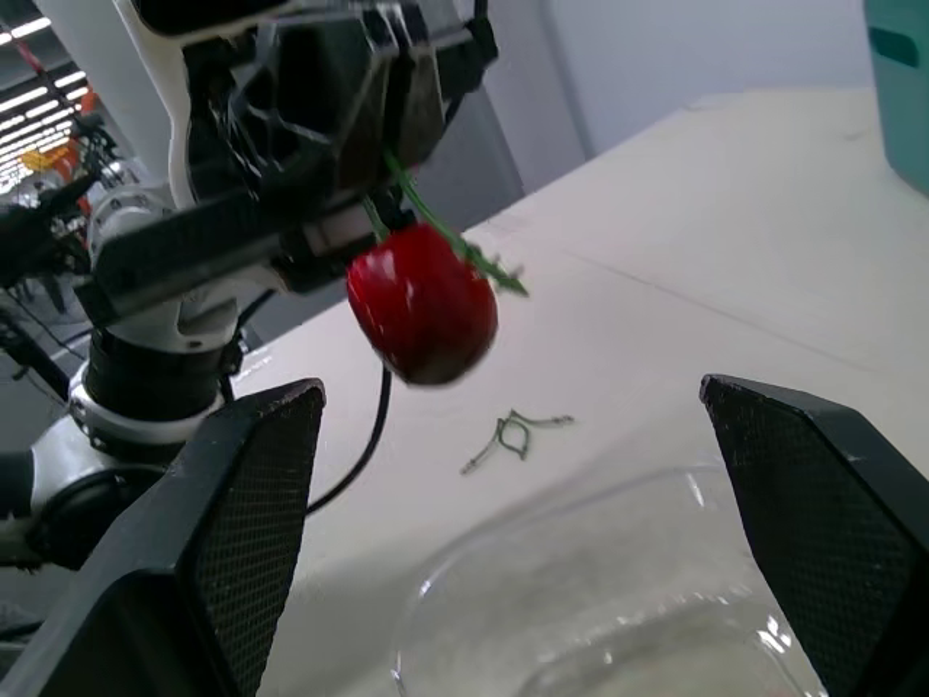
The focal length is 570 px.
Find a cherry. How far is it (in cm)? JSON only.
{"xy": [420, 312], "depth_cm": 10.4}
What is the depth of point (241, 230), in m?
0.13
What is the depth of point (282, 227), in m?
0.13
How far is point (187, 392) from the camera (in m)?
0.27
